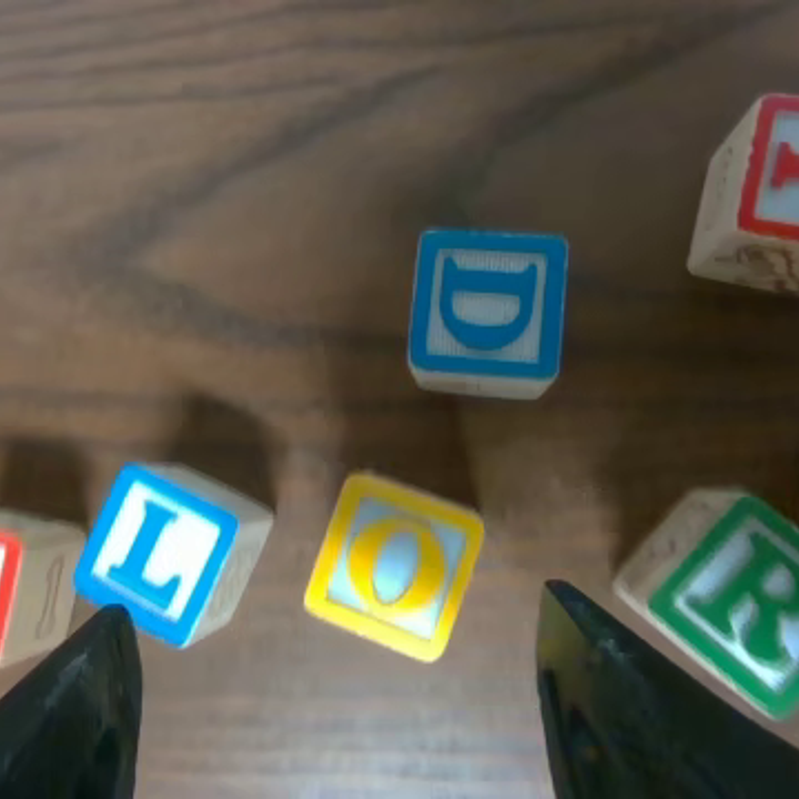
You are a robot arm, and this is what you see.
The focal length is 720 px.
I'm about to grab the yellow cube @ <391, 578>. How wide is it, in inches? 1.2 in
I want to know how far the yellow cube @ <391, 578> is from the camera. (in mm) 144 mm
